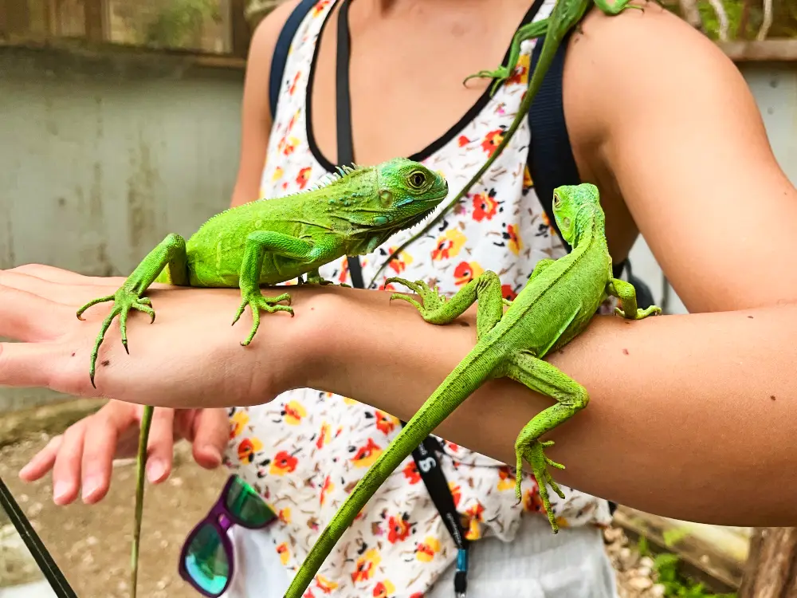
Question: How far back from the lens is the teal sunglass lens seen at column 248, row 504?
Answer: 50.3 centimeters

